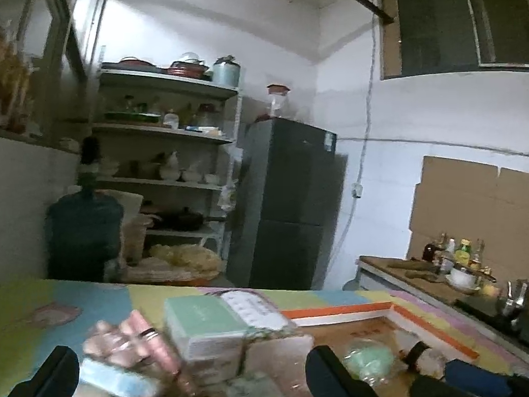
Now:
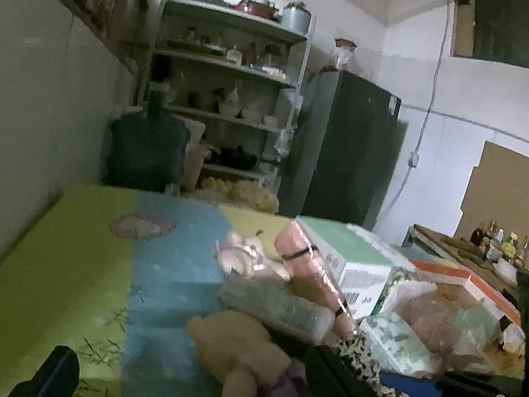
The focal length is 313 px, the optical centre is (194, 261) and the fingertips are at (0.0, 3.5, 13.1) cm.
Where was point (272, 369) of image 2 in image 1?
out of view
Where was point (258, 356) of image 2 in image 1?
out of view
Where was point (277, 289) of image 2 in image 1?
[118, 367]
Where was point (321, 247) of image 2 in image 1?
[173, 325]
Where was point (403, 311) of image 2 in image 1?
[266, 369]
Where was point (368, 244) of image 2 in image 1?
[232, 311]
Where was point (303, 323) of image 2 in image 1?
[133, 392]
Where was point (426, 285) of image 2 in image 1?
[293, 340]
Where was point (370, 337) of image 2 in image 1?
[222, 396]
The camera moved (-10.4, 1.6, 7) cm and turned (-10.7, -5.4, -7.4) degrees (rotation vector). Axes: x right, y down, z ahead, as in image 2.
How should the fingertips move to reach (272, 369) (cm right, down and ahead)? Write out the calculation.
Same point in image 1: out of view, so can't triangulate
Estimated depth ≈ 15.6 cm
Right of the camera ≈ 4.2 cm
Down from the camera ≈ 5.7 cm
Offset = (right, down, depth) - fingertips = (4.2, 5.7, 15.6) - (0.0, 3.5, 13.1) = (4.2, 2.2, 2.5) cm
If I closed now, would that point be between the fingertips? no
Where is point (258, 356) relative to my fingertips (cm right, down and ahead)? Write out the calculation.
Same point in image 1: out of view, so can't triangulate
Estimated depth ≈ 16.2 cm
Right of the camera ≈ 3.5 cm
Down from the camera ≈ 5.2 cm
Offset = (right, down, depth) - fingertips = (3.5, 5.2, 16.2) - (0.0, 3.5, 13.1) = (3.5, 1.7, 3.1) cm
If I closed now, would that point be between the fingertips? no
